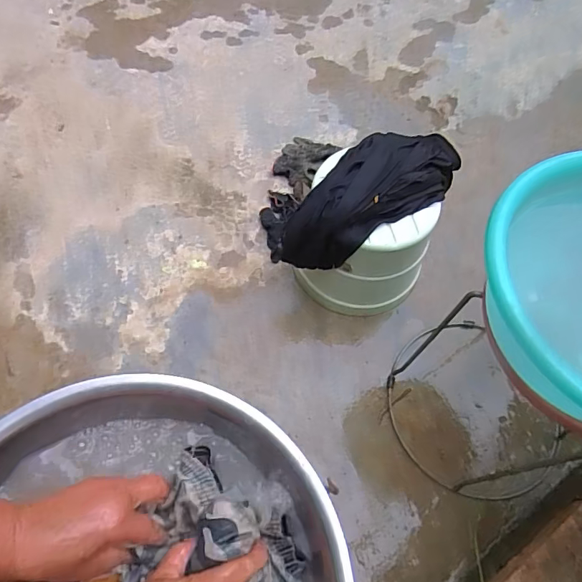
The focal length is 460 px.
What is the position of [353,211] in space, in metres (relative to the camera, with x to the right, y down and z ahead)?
(0.113, -0.144, 0.828)

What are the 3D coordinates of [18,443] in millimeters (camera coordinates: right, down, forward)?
(-254, 142, 429)

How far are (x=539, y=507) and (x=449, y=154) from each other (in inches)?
27.08

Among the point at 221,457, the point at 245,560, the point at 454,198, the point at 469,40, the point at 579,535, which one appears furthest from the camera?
the point at 469,40

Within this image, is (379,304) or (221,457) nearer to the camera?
(221,457)

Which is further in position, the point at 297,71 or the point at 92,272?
the point at 297,71

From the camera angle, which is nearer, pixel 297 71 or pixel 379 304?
pixel 379 304

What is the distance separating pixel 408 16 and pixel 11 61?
1255 mm

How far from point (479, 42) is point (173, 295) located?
130.4 centimetres

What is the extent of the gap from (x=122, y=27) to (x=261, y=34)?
1.443 ft

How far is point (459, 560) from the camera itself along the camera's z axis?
2.724ft

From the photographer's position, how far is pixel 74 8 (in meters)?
1.466

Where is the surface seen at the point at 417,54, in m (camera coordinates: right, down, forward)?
(0.410, -0.765, 1.490)

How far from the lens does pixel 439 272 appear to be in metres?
1.141

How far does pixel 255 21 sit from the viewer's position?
4.934 ft

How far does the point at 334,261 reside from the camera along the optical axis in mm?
901

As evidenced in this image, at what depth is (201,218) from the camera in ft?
3.759

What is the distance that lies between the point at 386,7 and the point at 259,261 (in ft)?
3.643

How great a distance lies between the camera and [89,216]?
3.688 ft

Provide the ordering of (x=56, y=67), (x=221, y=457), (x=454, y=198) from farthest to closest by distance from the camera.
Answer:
(x=56, y=67), (x=454, y=198), (x=221, y=457)

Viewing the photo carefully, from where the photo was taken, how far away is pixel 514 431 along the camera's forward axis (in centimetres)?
93.4

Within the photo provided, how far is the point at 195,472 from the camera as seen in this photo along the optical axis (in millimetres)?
426

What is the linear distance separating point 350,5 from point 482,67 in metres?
0.492
